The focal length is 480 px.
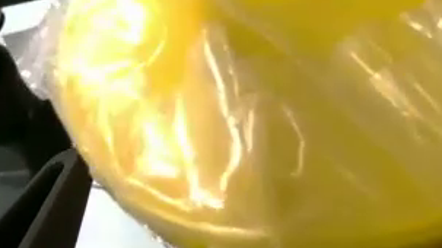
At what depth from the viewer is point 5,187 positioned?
1.520 feet

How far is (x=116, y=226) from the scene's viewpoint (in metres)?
1.338

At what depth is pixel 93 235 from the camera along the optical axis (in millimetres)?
1336

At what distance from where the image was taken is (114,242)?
1307 millimetres
